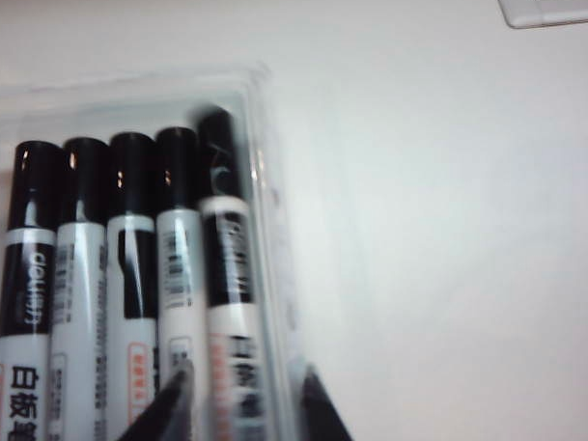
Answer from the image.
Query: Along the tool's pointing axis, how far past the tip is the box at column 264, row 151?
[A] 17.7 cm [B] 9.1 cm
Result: [B] 9.1 cm
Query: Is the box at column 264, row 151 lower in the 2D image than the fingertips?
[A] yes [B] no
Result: [B] no
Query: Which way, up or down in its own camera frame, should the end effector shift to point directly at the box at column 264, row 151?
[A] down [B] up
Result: [B] up
